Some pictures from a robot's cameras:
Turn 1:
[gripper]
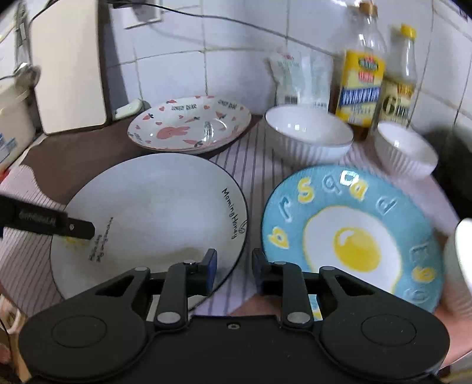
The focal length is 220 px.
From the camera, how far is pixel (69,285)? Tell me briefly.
13.5 cm from the camera.
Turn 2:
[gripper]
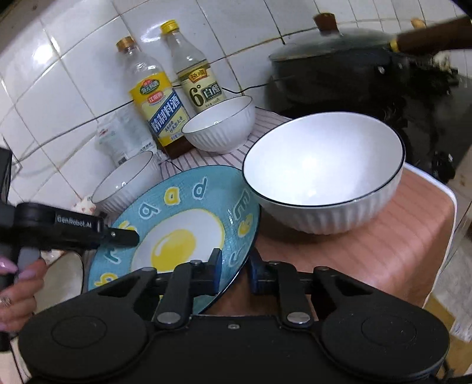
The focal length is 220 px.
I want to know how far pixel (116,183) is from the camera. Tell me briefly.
That's 34.1 cm.
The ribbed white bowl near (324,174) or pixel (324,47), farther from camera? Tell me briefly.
The more distant is pixel (324,47).
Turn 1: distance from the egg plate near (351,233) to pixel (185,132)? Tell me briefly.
Close to 29.4 cm.
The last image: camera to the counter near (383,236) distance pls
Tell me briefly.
The depth is 13.8 cm.
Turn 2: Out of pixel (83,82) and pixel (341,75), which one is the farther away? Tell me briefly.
Pixel (83,82).
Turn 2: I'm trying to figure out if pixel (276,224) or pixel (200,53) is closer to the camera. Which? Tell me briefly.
Pixel (276,224) is nearer the lens.
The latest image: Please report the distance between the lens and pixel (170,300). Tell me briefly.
Roughly 6.6 cm from the viewpoint.
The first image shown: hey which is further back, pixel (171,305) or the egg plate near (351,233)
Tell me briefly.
The egg plate near (351,233) is the farther one.
